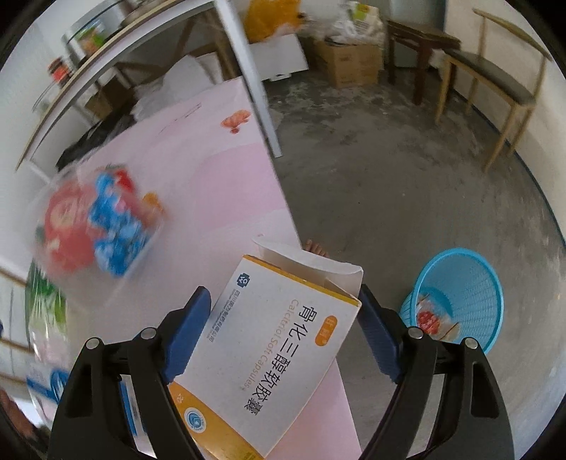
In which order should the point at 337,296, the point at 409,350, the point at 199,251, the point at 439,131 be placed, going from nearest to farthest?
the point at 409,350, the point at 337,296, the point at 199,251, the point at 439,131

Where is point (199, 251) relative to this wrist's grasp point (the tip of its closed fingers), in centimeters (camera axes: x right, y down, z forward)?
(-6.8, -2.2, 4.2)

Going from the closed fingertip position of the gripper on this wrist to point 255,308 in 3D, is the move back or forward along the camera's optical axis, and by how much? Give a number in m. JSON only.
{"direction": "back", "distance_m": 0.027}

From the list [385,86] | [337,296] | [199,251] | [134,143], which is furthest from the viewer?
[385,86]

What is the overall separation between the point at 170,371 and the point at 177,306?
99mm

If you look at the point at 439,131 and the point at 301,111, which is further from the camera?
the point at 301,111

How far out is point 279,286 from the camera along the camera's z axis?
0.103 m

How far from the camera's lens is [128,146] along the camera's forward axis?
0.332 m

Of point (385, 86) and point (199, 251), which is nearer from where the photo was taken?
point (199, 251)

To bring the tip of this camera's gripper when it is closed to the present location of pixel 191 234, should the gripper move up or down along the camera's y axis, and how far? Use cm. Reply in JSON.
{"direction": "up", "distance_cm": 3.6}

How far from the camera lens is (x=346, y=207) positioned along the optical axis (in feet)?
2.305

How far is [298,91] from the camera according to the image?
3.608 ft

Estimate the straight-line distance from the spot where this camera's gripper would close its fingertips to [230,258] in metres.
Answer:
0.053

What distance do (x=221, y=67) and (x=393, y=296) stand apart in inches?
52.50

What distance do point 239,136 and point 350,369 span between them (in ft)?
1.929

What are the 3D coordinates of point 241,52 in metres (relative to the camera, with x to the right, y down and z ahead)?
(-0.113, -0.524, 0.458)

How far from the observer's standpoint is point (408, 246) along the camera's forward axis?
23.29 inches

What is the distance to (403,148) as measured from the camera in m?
0.754

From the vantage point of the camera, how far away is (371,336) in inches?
3.38

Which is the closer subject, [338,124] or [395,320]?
[395,320]

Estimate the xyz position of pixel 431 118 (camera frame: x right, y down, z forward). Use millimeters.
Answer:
(771, -591, 797)

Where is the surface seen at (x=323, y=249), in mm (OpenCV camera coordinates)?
(132, 49, 658)

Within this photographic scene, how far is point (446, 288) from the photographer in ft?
1.494

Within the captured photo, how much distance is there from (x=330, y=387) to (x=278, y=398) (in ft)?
0.148

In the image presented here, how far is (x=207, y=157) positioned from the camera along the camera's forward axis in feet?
0.746

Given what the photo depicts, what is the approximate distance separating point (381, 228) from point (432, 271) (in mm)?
260

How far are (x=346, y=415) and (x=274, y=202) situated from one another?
0.167m
